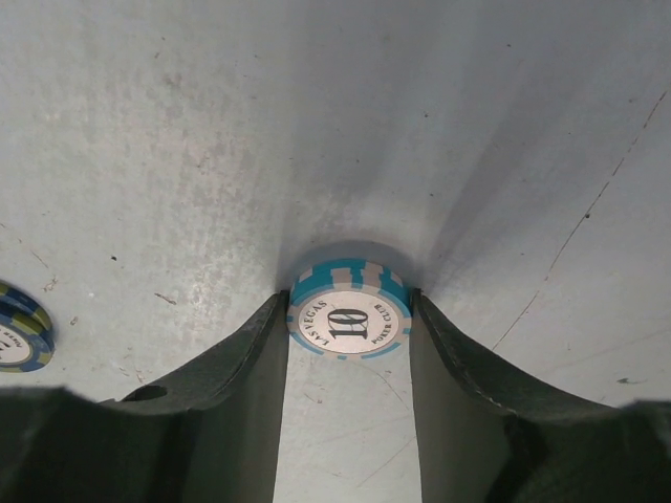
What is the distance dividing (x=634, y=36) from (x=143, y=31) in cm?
10.1

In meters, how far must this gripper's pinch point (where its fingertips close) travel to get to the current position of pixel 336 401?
0.070

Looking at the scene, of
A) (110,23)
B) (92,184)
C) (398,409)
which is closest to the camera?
(110,23)

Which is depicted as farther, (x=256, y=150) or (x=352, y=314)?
(x=352, y=314)

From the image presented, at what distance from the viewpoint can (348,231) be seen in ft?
0.425

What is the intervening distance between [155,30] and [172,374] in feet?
0.225

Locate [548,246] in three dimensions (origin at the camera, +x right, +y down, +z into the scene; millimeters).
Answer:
(64, -1, 132)

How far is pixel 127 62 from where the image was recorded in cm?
9.8

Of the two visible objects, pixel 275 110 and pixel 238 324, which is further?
pixel 238 324

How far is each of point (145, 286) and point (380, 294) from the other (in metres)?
0.076

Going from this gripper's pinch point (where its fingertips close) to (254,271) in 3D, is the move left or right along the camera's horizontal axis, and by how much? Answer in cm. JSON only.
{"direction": "left", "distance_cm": 3.0}

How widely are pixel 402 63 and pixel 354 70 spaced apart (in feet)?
0.034

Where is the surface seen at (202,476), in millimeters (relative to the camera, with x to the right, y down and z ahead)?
(-18, 30, 61)

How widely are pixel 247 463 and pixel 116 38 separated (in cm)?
8.7

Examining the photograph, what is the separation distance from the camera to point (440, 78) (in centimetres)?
9.8

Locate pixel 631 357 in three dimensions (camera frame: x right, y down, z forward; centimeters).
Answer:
(11.7, 4.2, 17.2)

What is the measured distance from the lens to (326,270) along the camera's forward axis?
0.136 metres

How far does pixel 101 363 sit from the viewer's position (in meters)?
0.179

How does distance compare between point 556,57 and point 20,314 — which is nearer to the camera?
point 556,57

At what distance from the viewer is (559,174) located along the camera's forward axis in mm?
114

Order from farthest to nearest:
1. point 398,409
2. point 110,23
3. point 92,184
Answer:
point 398,409
point 92,184
point 110,23

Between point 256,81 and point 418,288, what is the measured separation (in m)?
0.081

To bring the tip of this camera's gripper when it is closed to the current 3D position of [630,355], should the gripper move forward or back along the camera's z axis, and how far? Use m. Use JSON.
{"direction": "forward", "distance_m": 0.021}

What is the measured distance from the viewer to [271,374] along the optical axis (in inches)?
3.82

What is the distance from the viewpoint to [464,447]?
0.220 ft

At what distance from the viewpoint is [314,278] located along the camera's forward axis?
0.447ft

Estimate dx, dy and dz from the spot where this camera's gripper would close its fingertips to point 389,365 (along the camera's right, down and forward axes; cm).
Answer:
(1.7, 2.8, 2.9)
